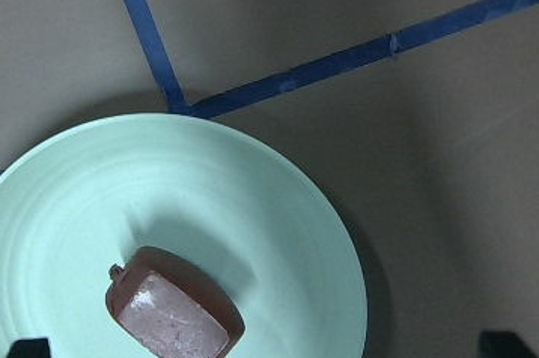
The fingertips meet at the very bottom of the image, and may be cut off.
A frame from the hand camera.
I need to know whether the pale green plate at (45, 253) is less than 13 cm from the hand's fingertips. no
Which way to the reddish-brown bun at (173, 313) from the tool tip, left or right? left
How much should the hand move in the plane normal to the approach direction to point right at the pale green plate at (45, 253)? left: 0.095 m / down: 0.039 m
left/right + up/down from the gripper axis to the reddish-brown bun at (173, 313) left: 0.028 m / down: 0.052 m
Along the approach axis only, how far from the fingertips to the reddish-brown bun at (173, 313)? 0.145 m
